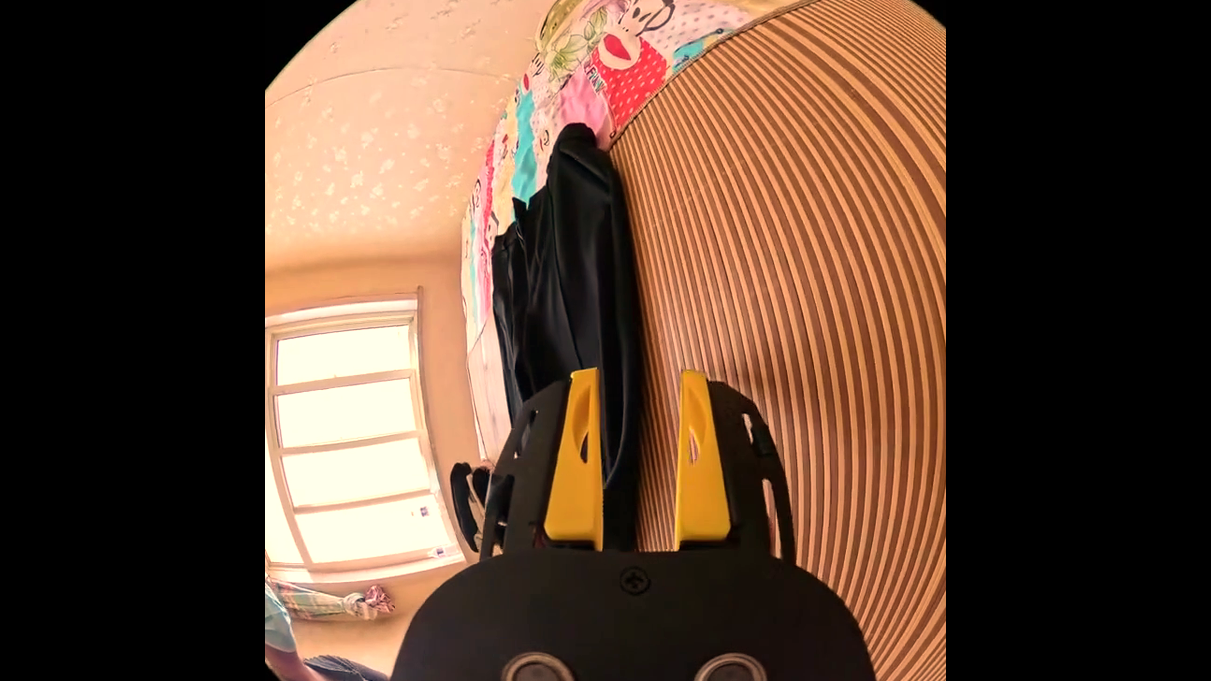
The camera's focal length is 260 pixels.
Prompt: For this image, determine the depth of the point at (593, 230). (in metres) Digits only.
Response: 0.248

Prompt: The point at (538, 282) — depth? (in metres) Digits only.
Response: 0.349

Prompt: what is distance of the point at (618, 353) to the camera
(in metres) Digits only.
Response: 0.229

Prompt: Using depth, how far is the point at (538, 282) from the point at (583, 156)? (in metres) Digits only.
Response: 0.167

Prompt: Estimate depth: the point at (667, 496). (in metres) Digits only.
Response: 0.201

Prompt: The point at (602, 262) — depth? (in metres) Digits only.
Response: 0.235

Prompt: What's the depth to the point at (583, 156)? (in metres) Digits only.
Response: 0.261

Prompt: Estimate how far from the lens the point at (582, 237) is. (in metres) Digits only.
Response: 0.265

